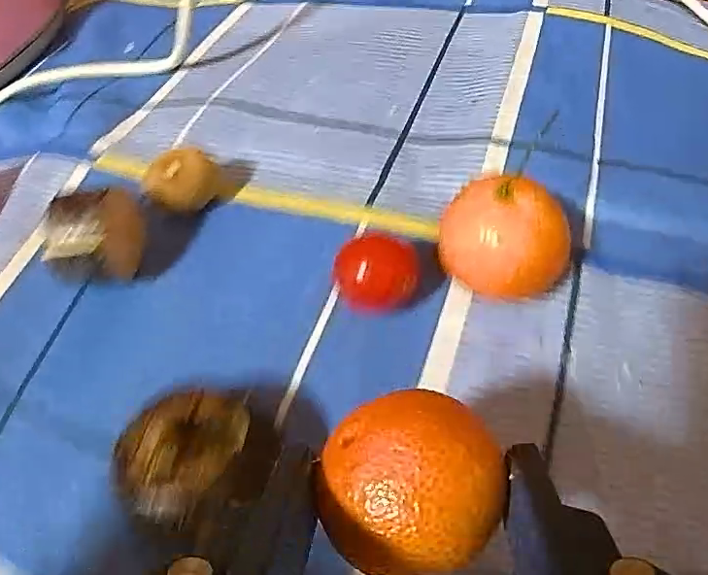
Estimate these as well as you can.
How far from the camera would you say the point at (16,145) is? 278 mm
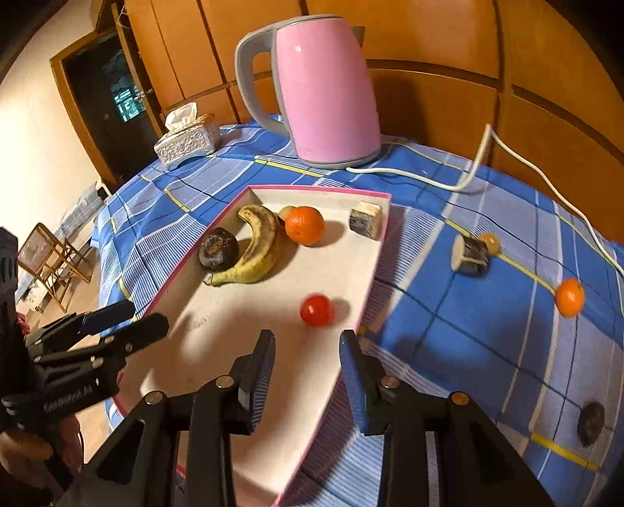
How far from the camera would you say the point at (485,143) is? 204 mm
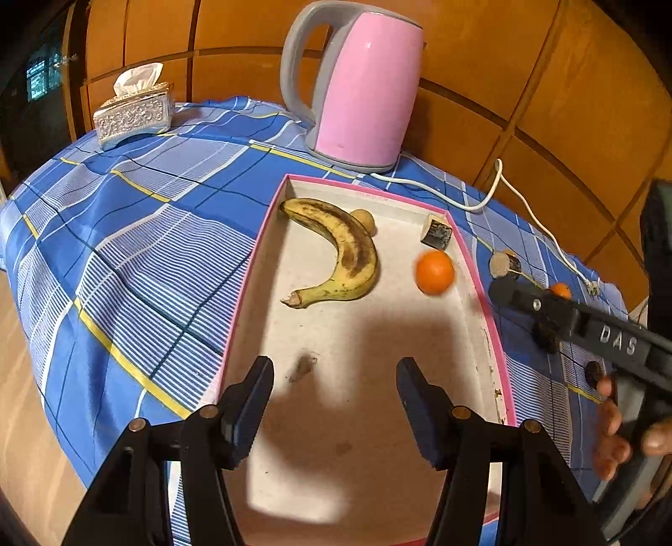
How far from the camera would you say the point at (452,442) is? 60 mm
